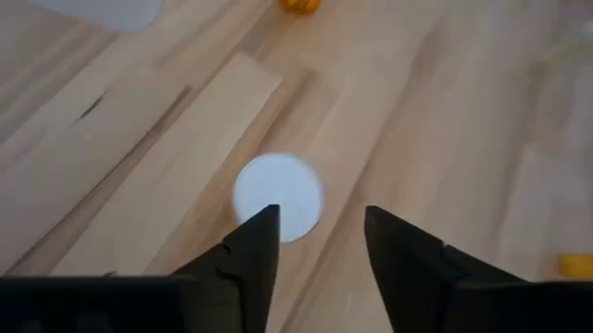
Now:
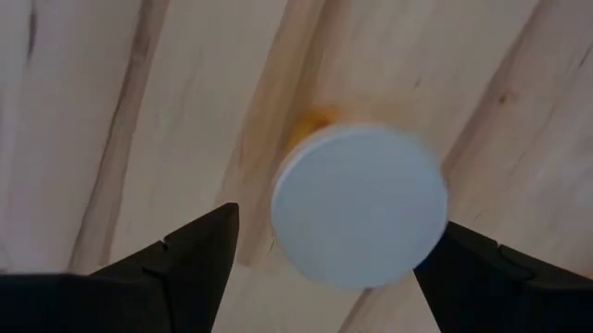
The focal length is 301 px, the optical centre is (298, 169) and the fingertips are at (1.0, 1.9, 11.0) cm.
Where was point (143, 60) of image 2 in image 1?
[155, 135]
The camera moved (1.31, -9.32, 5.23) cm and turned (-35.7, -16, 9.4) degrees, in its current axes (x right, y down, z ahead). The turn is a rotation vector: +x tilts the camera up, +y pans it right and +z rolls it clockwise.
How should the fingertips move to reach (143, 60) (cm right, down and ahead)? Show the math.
Match in image 1: (155, 135)
Lens distortion: small
With the camera's turn undone = (155, 135) rotated by (35.7, 16, -9.4) degrees = (203, -60)
Shift in y = -60 − 60 = -120 px
Pixels from centre = -60 − 169 = -229 px
Depth = (focal length × move down − pixels from centre × move ahead) ÷ shift = (301 × (-9.32) − (-229) × 5.23) ÷ (-120) = (-2805.32 − (-1197.67)) ÷ (-120) = -1607.65 ÷ (-120) = 13.4 cm
Right of the camera = (x − centre x) × depth ÷ focal length = (143 − 298) × 13.4 ÷ 301 = -6.9 cm
Down from the camera = (y − centre y) × depth ÷ focal length = (60 − 169) × 13.4 ÷ 301 = -4.9 cm
From the fingertips = (right, down, depth) − fingertips = (-6.9, -4.9, 13.4) − (1.0, 1.9, 11.0) = (-7.9, -6.8, 2.4) cm
Between the fingers? no
